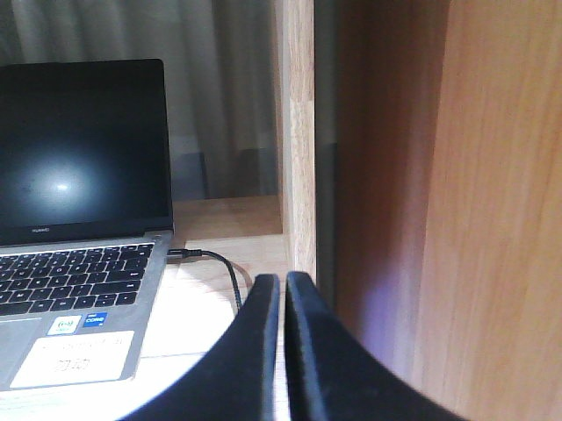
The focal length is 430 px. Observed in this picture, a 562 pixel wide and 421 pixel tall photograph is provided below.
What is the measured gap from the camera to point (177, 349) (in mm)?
381

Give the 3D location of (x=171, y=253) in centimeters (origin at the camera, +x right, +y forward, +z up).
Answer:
(-12.3, 48.4, -6.1)

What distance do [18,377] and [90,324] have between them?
65 millimetres

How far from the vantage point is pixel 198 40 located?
0.648 metres

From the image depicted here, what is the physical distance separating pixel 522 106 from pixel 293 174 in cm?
15.5

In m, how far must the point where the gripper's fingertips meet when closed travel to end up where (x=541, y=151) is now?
0.209

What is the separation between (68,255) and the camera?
0.488m

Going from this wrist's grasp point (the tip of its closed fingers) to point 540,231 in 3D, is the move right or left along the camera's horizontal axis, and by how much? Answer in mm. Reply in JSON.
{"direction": "right", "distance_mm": 153}

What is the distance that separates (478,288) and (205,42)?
1.696ft

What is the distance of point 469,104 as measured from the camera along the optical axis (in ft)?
1.034

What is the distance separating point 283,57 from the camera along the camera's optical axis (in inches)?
11.78

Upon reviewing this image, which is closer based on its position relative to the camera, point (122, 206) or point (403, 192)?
point (403, 192)

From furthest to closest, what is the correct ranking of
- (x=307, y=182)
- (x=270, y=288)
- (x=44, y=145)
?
(x=44, y=145) > (x=307, y=182) > (x=270, y=288)

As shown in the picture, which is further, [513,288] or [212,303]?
[212,303]

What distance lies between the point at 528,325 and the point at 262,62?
527 millimetres

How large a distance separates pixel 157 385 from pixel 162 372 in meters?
0.014

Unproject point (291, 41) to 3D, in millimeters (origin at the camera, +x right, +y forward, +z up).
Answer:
(6, 285, 104)

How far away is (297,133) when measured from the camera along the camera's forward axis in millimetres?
310

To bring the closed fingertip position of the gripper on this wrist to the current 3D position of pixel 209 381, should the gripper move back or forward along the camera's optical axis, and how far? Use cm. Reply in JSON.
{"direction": "back", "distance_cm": 5.3}

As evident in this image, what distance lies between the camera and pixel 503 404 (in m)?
0.306

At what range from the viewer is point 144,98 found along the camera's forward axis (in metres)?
0.535

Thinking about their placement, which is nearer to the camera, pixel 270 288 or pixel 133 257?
pixel 270 288

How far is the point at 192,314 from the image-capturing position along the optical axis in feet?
1.344

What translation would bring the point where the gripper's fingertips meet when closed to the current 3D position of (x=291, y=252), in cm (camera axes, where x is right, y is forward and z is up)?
(0.9, 25.2, -1.5)

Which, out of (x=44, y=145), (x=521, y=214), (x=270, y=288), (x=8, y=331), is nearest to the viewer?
(x=270, y=288)

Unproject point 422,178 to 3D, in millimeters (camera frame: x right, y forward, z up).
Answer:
(125, 384, 19)

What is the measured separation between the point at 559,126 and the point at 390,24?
229 millimetres
